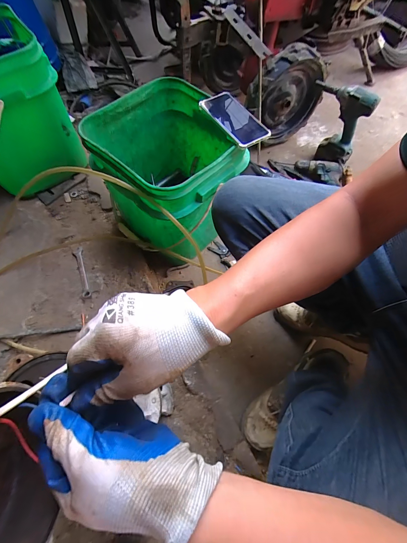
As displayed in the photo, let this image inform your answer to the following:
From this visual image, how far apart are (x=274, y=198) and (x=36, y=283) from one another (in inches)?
25.37

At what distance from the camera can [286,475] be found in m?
0.280

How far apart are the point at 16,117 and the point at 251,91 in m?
0.665

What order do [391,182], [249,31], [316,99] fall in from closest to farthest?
[391,182] → [249,31] → [316,99]

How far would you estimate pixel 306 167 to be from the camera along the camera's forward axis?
3.055 feet

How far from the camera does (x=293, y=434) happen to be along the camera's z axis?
0.353 meters

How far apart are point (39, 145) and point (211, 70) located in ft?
2.444

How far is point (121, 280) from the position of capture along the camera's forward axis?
28.64 inches

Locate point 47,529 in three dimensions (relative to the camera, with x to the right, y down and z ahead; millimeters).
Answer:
(-132, 219, 224)

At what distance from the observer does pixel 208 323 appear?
0.722 ft

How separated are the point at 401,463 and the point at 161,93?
828 mm

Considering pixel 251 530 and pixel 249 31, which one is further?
pixel 249 31

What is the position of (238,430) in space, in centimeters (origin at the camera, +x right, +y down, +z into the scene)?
(7.5, 33.9, 56.5)

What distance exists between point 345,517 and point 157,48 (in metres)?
1.793

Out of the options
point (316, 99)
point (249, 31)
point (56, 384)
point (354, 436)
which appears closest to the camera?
point (56, 384)

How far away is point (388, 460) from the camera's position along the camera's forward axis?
275mm

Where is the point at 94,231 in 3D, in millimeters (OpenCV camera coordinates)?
(-321, -117, 779)

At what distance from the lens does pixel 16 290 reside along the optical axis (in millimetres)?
701

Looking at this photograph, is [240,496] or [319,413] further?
[319,413]

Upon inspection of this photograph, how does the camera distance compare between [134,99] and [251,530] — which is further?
[134,99]

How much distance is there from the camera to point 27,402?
222 millimetres

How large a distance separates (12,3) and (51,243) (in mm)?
971

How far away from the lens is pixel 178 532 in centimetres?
16.9
